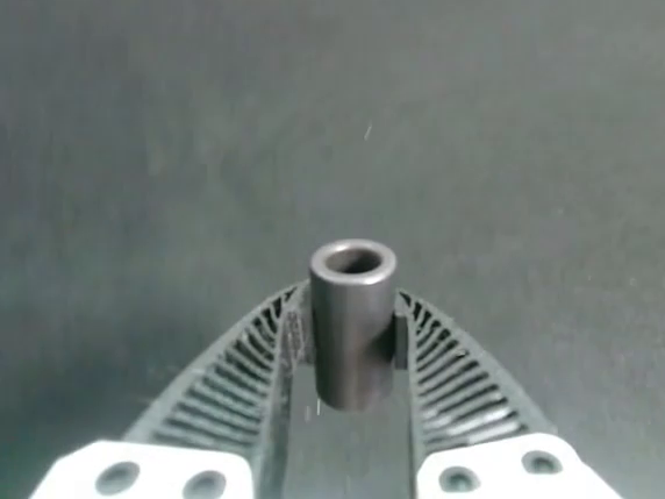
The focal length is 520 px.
Based on the photo, the length of the sleeve at pixel (351, 342) is estimated at 4cm.
To fit around the sleeve at pixel (351, 342), the fingers should spread 2cm.
